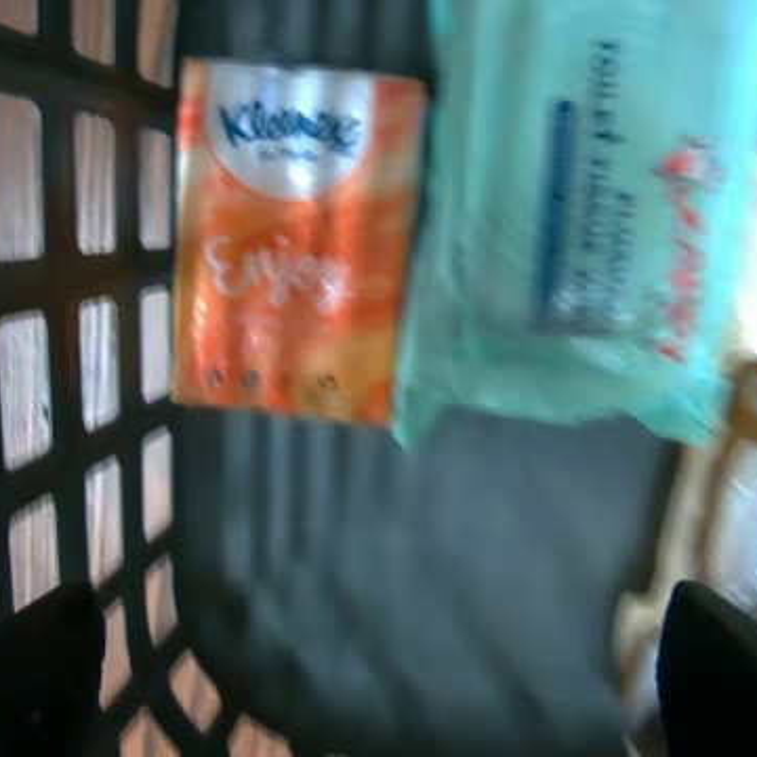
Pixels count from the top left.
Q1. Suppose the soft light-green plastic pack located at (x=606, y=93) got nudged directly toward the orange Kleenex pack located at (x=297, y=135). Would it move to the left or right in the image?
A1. left

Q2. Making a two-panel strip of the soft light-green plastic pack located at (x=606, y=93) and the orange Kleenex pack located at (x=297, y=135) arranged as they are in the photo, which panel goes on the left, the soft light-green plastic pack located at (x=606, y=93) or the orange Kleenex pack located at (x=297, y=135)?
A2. the orange Kleenex pack

